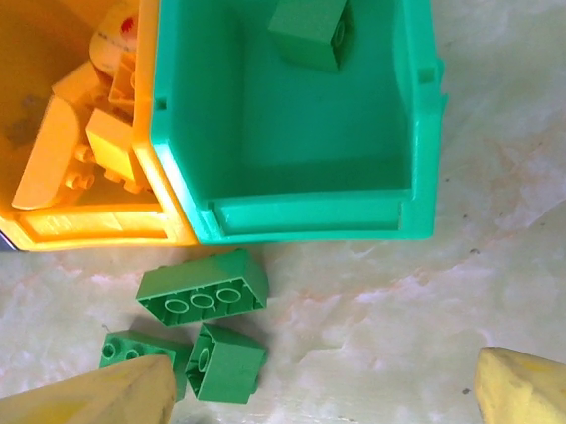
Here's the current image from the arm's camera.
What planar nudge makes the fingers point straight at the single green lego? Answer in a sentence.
Relative to where the gripper currently aims, the single green lego lies 0.006 metres to the left and 0.086 metres up.
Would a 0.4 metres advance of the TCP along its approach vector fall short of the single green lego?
no
